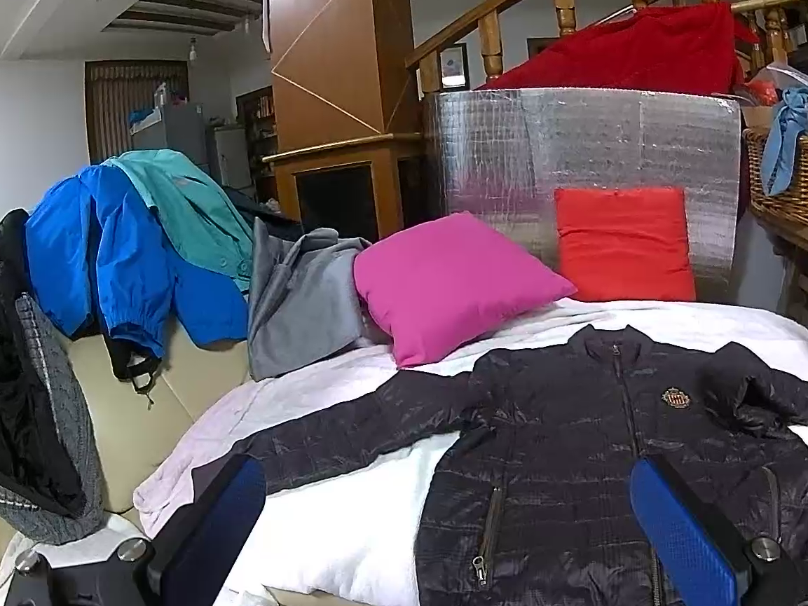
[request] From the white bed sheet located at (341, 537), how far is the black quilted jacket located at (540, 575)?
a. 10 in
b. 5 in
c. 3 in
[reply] a
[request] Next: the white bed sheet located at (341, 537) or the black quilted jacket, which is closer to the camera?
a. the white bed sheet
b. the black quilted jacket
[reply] b
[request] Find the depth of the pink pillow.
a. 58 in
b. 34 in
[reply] b
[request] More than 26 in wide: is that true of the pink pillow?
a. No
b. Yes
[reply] a
